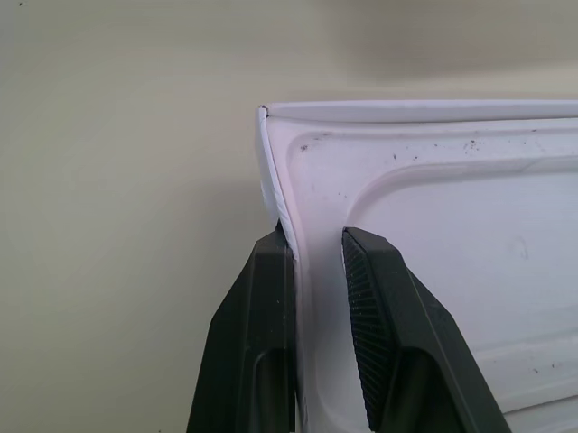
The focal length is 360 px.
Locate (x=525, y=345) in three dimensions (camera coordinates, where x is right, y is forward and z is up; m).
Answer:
(0.073, 0.107, -0.040)

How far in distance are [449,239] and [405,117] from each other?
0.141 ft

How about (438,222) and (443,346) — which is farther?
(438,222)

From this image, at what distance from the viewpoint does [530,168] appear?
12.9 cm

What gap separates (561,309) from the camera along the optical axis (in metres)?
0.114

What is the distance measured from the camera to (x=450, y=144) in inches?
4.79

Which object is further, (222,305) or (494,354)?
(494,354)

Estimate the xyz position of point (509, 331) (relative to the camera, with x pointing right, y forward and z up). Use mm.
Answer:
(69, 108, -36)

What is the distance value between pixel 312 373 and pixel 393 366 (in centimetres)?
3.3

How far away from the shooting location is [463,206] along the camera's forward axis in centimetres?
12.3

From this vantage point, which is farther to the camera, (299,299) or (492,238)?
(492,238)

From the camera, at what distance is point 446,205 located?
0.399 feet

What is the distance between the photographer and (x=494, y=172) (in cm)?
12.6

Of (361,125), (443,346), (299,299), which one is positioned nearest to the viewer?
(443,346)

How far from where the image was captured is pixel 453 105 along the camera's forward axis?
4.73 inches

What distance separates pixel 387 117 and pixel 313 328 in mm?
70

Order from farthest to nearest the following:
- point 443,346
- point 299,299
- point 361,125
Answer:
point 361,125, point 299,299, point 443,346

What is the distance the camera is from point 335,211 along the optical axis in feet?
0.347

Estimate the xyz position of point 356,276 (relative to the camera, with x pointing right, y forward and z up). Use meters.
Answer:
(0.016, 0.078, -0.013)

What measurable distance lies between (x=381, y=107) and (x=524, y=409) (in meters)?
0.098

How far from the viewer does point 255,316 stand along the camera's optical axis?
63mm

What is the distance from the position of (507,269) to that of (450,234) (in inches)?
0.84

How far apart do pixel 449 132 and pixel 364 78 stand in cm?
4.7
